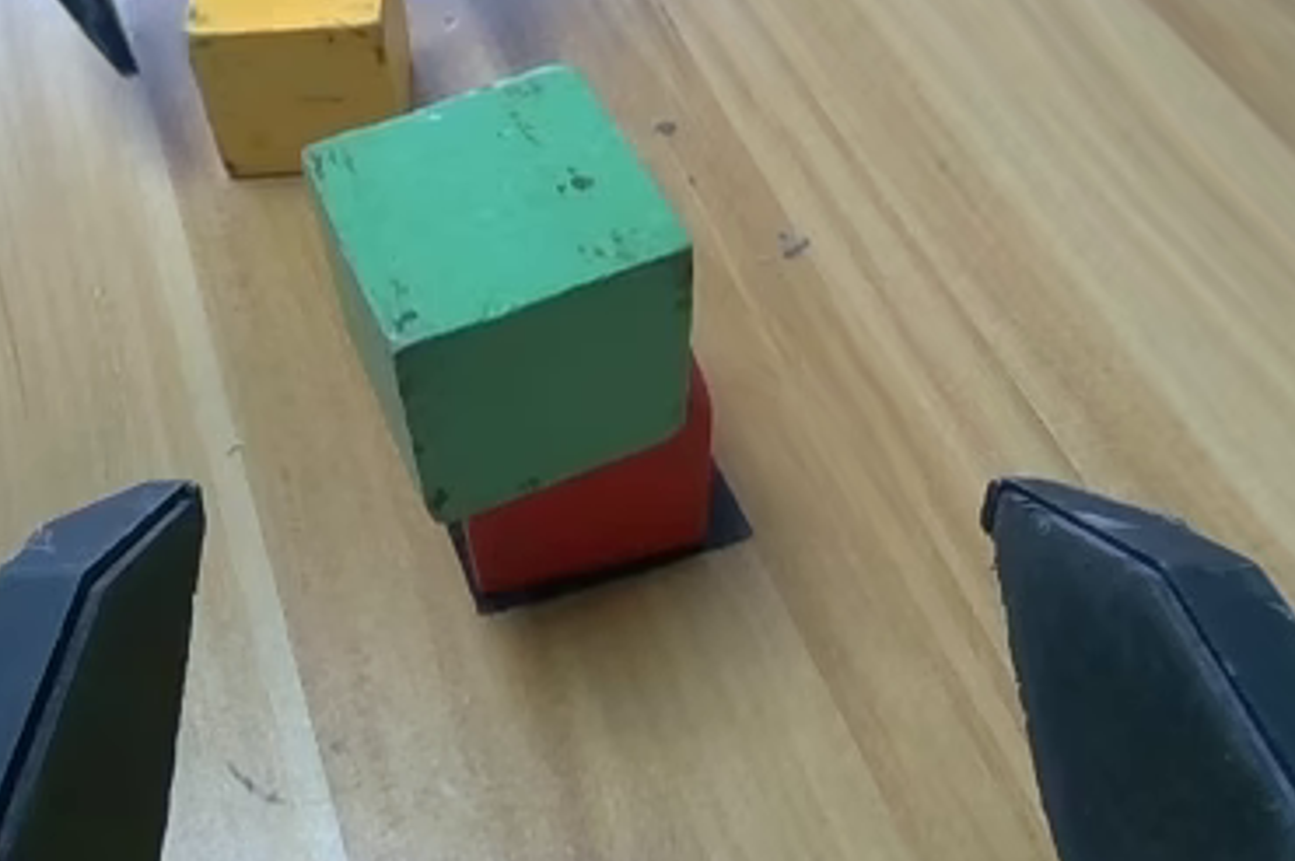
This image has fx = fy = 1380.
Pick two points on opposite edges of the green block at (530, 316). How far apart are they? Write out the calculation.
True size ≈ 5.5 cm
Edges: (458, 100), (581, 469)
Size in pixels = √((581 − 458)² + (469 − 100)²) = 389 px
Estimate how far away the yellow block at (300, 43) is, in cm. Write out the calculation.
True size ≈ 4.3 cm
Edges: (192, 53), (404, 34)
Size in pixels = √((404 − 192)² + (53 − 34)²) = 213 px
Depth = focal length × true size ÷ size in pixels = 1380 × 4.3 ÷ 213 = 27.9 cm
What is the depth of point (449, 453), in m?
0.189
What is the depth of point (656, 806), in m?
0.210
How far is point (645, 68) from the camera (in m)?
0.311
